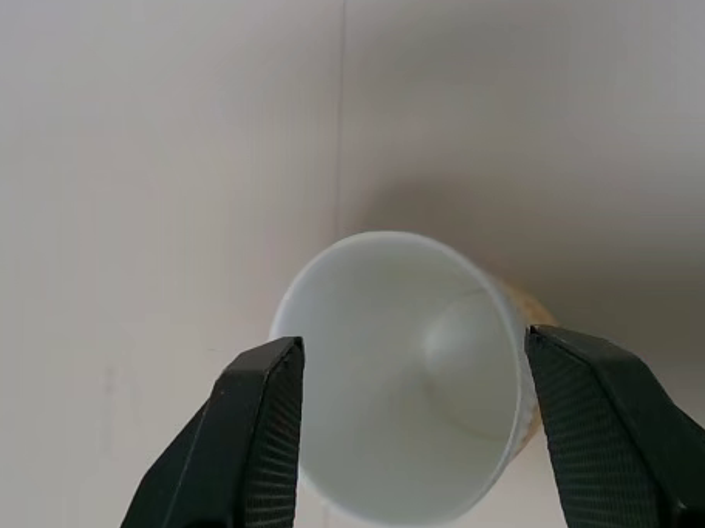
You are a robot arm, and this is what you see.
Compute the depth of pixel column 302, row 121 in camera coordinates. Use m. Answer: Around 0.28 m.
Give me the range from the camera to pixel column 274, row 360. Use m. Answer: About 0.08 m from the camera.
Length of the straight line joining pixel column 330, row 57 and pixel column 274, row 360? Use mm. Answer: approx 221 mm
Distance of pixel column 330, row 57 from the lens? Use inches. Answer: Somewhere near 11 in.
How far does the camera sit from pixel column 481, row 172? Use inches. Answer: It's 9 in away.
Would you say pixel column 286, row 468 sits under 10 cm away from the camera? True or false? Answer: True
